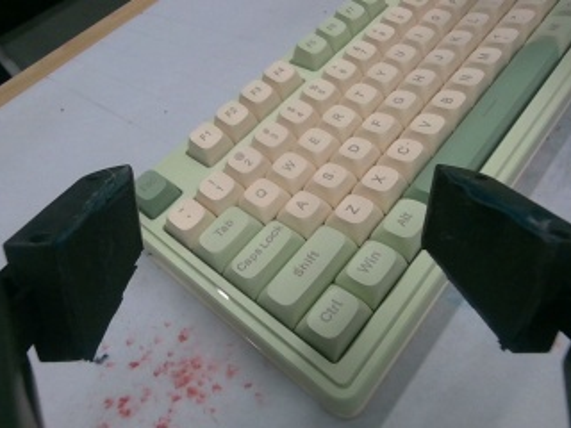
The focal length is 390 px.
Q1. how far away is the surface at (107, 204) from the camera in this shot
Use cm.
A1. About 8.4 cm.

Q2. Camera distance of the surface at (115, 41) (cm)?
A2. About 36.7 cm.

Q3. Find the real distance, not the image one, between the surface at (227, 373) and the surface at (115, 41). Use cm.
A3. About 34.7 cm.

